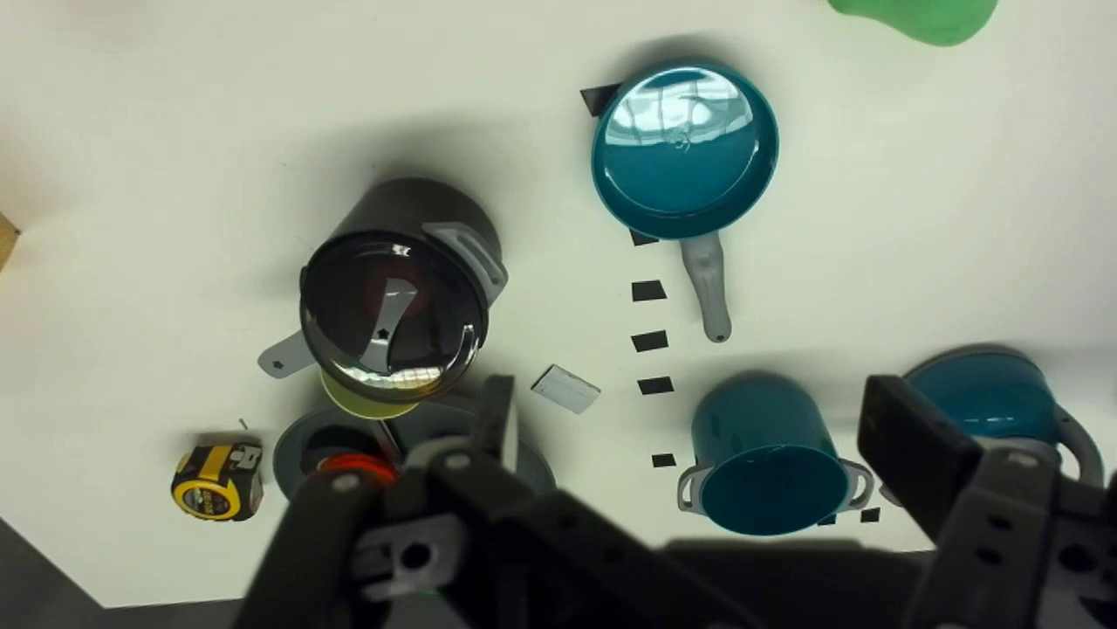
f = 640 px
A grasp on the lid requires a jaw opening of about 11.5cm.
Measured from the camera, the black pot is 39.0cm away.
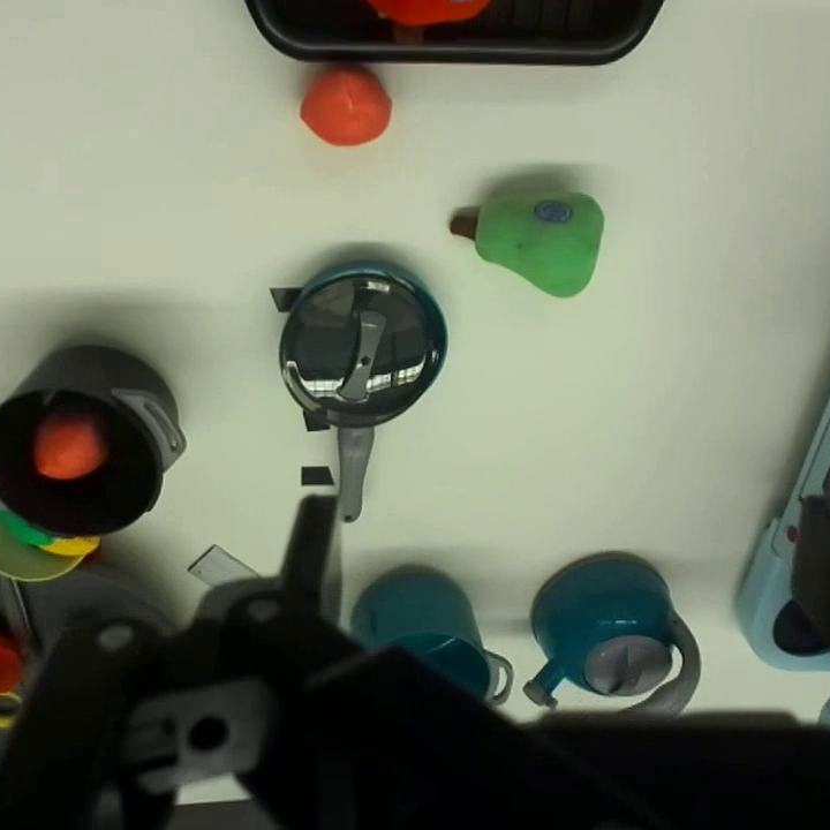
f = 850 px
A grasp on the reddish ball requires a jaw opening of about 4.8cm.
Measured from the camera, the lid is 58.8cm away.
